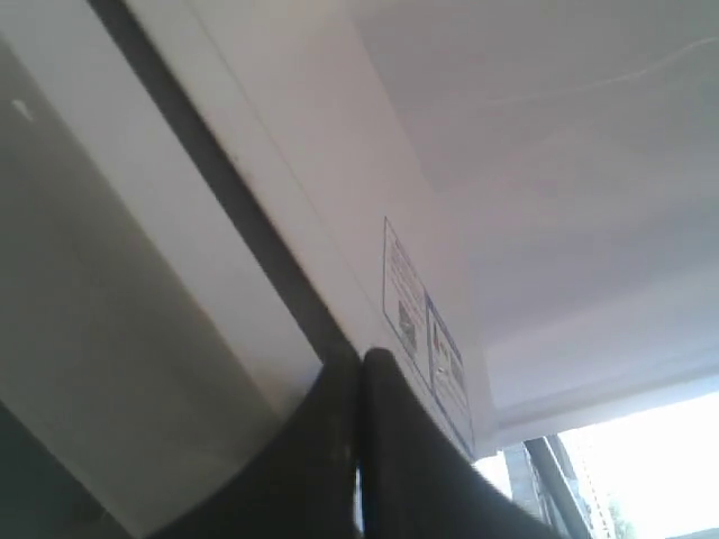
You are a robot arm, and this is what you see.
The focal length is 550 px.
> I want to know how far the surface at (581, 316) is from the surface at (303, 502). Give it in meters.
About 0.609 m
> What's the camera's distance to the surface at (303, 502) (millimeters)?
About 65 mm
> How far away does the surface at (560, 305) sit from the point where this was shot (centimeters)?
About 61.1 cm
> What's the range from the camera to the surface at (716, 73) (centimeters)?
About 45.3 cm
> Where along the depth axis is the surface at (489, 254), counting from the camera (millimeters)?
About 580 mm
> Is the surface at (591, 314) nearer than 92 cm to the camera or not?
Yep
